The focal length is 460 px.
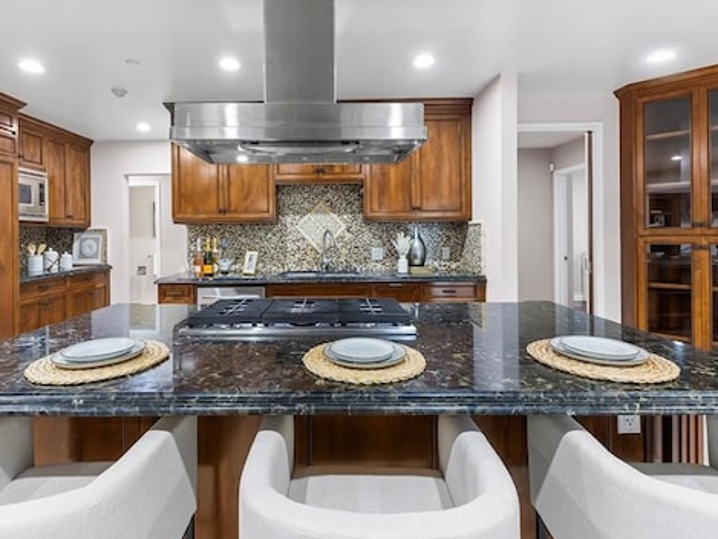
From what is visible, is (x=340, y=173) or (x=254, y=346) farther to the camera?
(x=340, y=173)

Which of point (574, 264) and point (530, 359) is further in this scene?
point (574, 264)

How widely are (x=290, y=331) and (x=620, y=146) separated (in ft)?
11.2

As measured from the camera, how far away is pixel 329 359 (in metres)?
1.21

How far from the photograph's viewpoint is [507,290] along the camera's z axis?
3393 millimetres

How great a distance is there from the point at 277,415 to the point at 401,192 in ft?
10.2

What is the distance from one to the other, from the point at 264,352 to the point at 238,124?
94cm

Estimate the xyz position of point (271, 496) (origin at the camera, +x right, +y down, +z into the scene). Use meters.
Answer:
(-0.14, 0.37, 0.74)

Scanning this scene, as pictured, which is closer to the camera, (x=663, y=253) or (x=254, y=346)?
(x=254, y=346)

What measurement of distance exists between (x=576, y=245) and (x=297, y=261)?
384 cm

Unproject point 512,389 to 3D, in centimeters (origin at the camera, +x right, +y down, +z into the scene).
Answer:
(34, 27, 105)

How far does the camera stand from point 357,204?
4.29 m

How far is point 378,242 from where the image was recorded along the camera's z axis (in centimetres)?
429

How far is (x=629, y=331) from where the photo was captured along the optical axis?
172cm

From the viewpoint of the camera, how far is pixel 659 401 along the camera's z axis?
103 cm

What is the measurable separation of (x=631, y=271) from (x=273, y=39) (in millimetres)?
3292

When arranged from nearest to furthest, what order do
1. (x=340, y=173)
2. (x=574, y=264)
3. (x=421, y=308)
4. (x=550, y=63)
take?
(x=421, y=308) < (x=550, y=63) < (x=340, y=173) < (x=574, y=264)

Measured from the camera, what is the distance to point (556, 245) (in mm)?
6233

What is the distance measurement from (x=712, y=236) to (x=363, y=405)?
3446mm

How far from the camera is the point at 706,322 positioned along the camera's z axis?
135 inches

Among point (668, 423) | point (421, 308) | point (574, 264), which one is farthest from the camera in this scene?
point (574, 264)

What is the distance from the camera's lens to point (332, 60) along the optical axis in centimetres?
181

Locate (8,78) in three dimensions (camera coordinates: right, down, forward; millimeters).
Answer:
(-2493, -1355, 3078)
